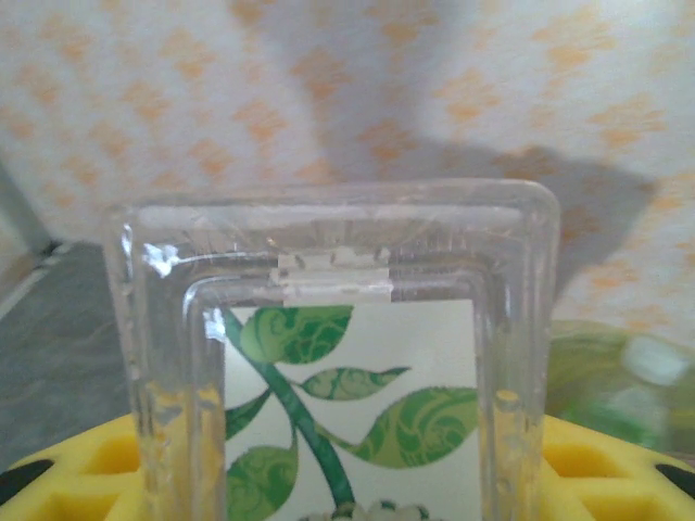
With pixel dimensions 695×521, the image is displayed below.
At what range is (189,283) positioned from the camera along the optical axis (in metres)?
0.061

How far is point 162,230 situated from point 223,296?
0.042ft

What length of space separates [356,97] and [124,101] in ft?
0.929

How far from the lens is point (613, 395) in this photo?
0.278m

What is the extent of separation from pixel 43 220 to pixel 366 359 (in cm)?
83.5

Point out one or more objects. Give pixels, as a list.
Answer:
- clear green-leaf bottle (348, 358)

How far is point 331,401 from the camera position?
0.199 feet

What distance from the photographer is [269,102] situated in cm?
44.9

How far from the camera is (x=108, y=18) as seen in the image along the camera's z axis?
16.82 inches

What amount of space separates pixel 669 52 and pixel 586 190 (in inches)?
5.39

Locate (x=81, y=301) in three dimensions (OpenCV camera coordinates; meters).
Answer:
(-0.408, 0.067, 0.636)

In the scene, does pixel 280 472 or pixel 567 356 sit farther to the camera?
pixel 567 356

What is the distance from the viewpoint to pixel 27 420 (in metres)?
0.514

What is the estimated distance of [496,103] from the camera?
39.2 cm

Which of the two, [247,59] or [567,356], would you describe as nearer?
[567,356]

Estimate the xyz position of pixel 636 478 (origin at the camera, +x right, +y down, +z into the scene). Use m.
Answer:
(0.041, 0.032, 0.061)

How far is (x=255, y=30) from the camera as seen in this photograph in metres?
0.399

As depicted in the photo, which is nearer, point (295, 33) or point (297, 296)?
point (297, 296)
